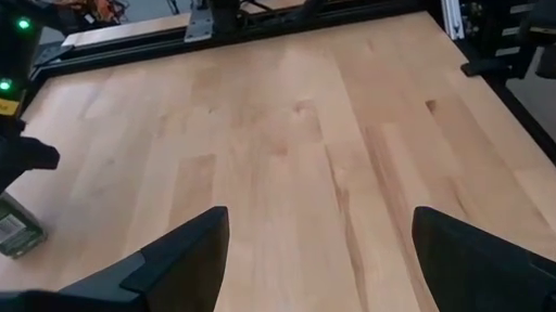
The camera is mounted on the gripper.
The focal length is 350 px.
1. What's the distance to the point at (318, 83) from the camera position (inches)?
About 20.9 in.
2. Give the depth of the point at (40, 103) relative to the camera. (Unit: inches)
Roughly 24.6 in from the viewpoint.
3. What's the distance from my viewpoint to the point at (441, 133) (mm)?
Looks like 418 mm.
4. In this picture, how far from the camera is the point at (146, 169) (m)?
Depth: 0.460 m.
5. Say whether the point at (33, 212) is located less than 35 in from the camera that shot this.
yes
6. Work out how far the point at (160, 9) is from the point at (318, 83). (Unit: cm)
It comes to 300.4 cm.
